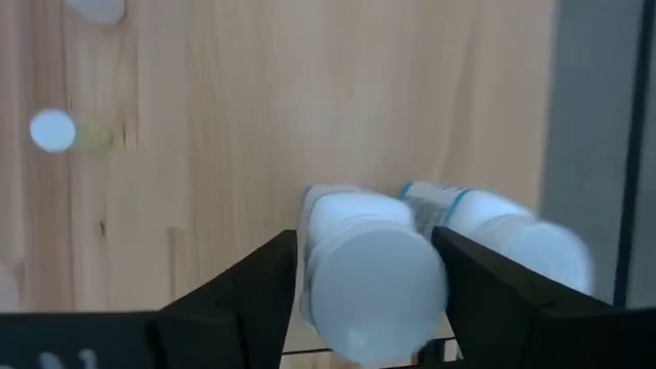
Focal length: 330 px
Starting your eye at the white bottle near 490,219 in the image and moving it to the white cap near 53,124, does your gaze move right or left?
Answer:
left
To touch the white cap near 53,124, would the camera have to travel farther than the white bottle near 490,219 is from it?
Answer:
yes
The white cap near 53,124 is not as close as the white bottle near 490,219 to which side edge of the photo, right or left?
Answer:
right
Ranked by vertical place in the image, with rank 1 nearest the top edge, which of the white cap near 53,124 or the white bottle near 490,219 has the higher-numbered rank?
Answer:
the white bottle
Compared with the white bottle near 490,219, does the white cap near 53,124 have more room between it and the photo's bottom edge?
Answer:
yes
